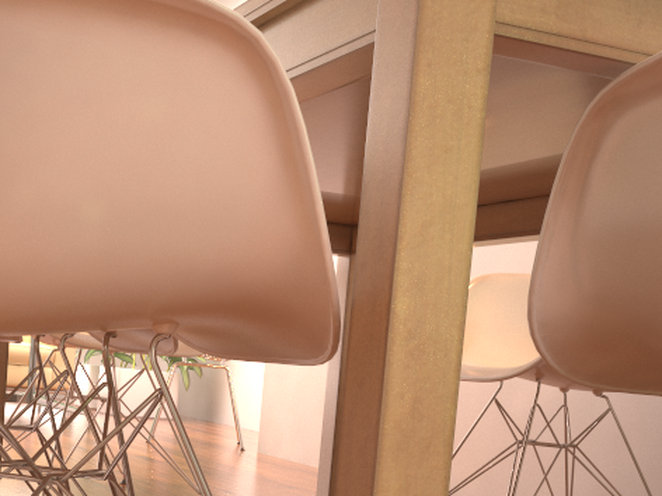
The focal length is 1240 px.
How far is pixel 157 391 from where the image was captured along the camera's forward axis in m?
1.24

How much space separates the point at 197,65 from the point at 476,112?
243 millimetres

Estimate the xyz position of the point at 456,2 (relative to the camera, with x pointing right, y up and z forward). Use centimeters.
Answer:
(10, 20, 111)

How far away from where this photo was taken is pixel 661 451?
10.7 ft

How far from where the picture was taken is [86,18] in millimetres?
1059

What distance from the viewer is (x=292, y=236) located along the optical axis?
1.14 metres

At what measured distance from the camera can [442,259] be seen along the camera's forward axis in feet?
3.60

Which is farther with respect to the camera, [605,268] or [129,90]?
[605,268]

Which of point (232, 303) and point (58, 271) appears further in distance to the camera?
point (232, 303)

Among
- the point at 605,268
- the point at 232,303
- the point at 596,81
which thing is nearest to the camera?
the point at 232,303

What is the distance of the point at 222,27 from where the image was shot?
3.58ft

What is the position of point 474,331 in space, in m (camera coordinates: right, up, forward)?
(0.38, -0.22, 3.29)

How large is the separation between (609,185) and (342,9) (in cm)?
31

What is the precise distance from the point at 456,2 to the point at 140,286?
369mm

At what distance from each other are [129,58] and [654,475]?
253cm

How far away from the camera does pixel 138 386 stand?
25.7ft

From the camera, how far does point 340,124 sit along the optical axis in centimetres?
199

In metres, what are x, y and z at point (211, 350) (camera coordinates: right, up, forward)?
(-0.15, -0.13, 1.55)

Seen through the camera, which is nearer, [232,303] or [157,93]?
[157,93]

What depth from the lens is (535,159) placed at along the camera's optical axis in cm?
216

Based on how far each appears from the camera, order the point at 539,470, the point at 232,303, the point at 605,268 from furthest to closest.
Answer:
the point at 539,470 > the point at 605,268 > the point at 232,303

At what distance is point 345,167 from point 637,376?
1.05m

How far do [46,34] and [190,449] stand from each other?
1.39ft
